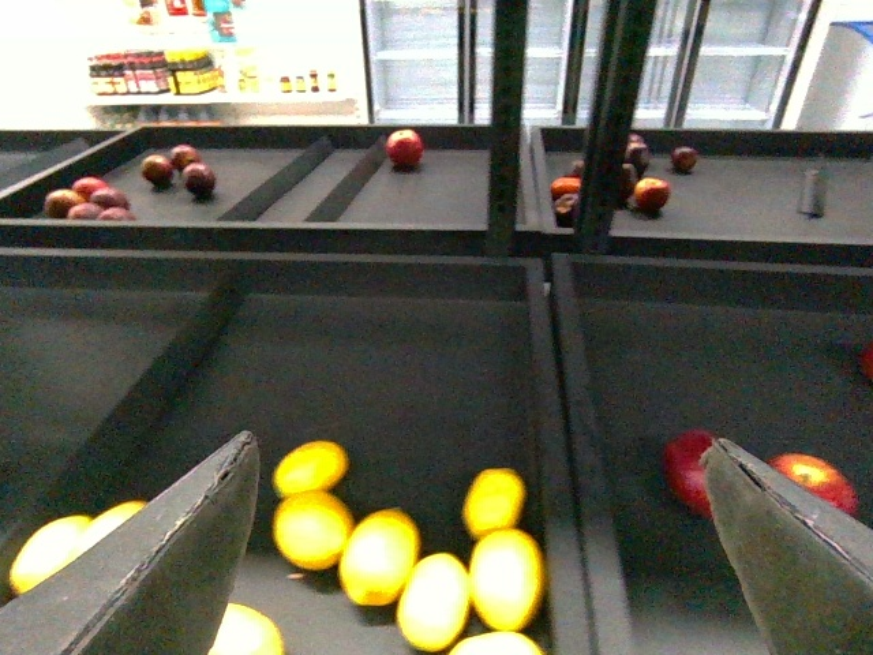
How far to go forward till I'm level with the plump yellow lemon at pixel x=434, y=633? In centimeters, please. Number only. 18.0
Is it an upward or downward move in the gripper's image to point at the plump yellow lemon at pixel x=434, y=633? down
For the next grasp on the plump yellow lemon at pixel x=434, y=633, shift left or shift right? left
